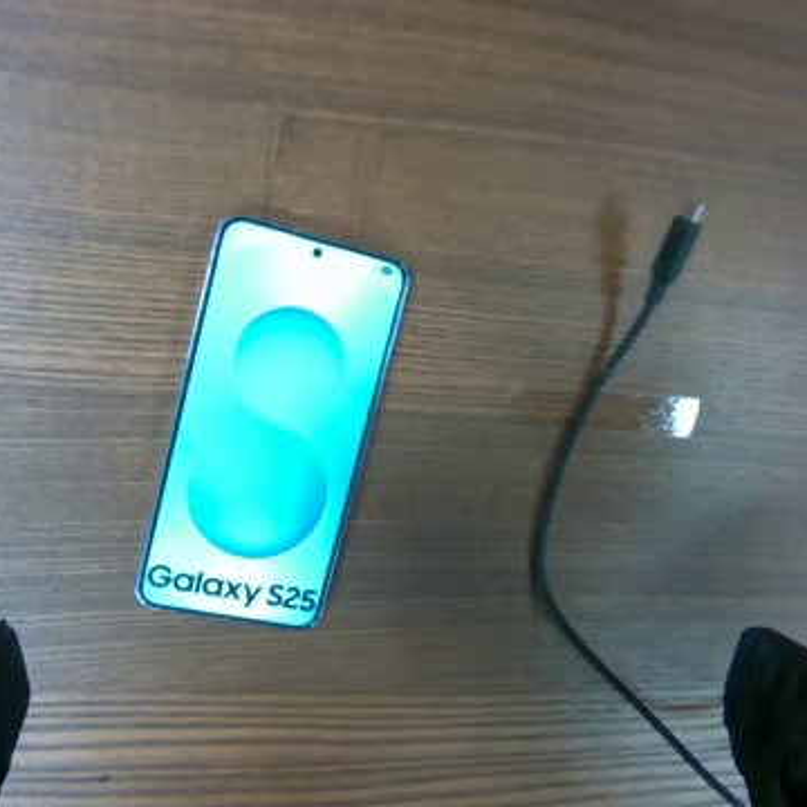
The true length of the phone, not its pixel size, is 14.4cm.
Side to side, the width of the phone is about 6.9cm.
The camera sees the phone at a depth of 25.9cm.
